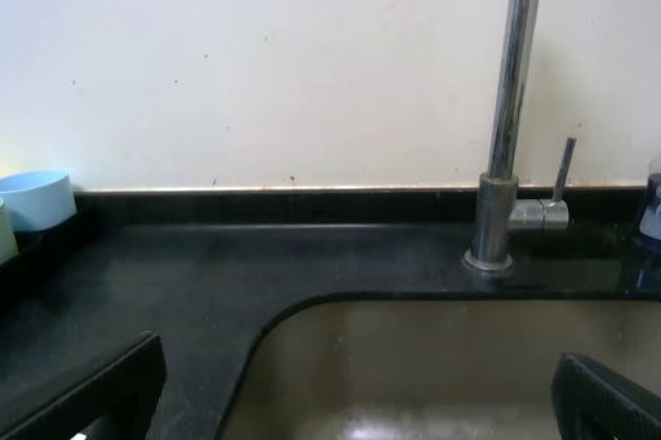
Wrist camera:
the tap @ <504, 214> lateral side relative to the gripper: right
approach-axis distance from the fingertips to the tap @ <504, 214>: 0.300 metres
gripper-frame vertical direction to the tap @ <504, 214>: down
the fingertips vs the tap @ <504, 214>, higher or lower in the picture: lower
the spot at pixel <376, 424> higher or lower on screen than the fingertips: lower
